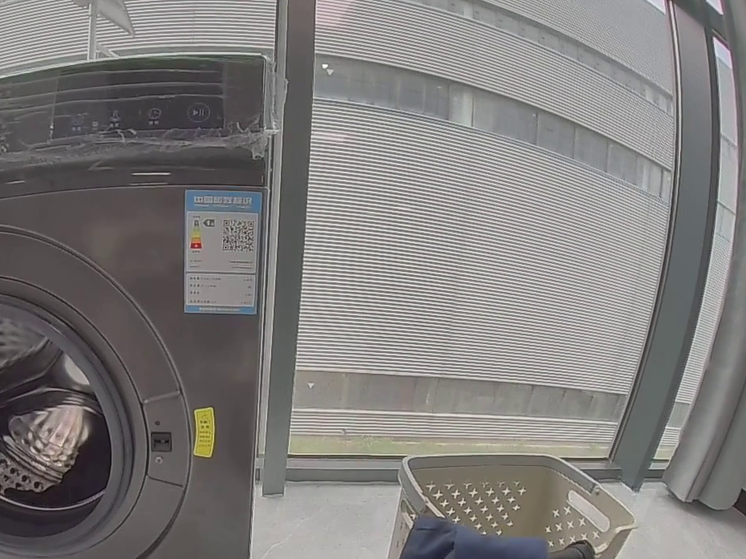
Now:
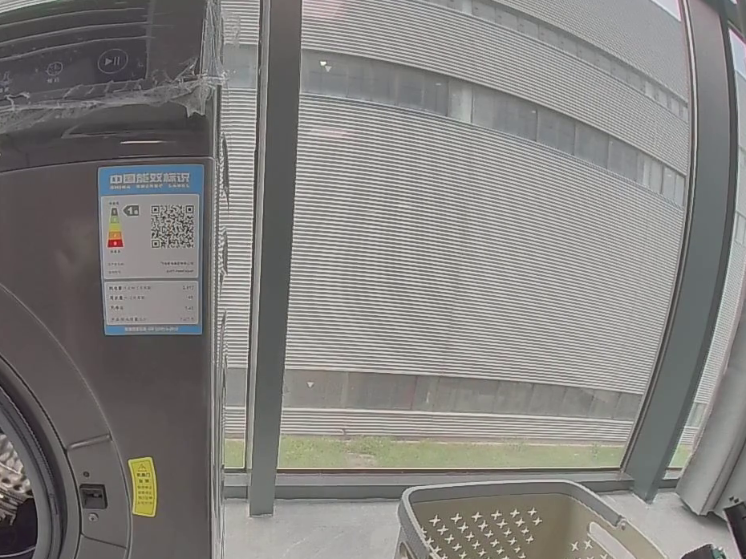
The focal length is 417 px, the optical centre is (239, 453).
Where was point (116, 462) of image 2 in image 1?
[184, 413]
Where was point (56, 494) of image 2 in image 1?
[130, 440]
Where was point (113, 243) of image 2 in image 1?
[194, 245]
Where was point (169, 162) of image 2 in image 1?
[237, 189]
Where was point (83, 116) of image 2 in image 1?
[176, 151]
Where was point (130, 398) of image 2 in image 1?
[199, 362]
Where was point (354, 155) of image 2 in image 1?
[360, 168]
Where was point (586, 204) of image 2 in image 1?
[573, 211]
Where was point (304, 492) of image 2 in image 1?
[312, 475]
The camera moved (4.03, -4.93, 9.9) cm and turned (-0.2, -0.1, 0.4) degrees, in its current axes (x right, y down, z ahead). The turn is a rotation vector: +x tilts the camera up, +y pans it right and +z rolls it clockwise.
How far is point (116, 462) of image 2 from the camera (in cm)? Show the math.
Match in image 1: (184, 413)
Lens distortion: small
Corrected for the turn = (184, 413) rotated by (0.2, 0.1, -0.4) degrees = (184, 412)
Shift in x = 184 − 116 = 68 px
Pixels from centre = 184 − 239 = -55 px
Depth = (focal length × move right − pixels from centre × move ahead) ÷ shift = (417 × 4.03 − (-55) × 9.9) ÷ 68 = (1680.51 − (-544.5)) ÷ 68 = 2225.01 ÷ 68 = 32.7 cm
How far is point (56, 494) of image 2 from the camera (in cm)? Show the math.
Match in image 1: (130, 440)
Lens distortion: too large to triangulate
Depth by eye ≈ 34.0 cm
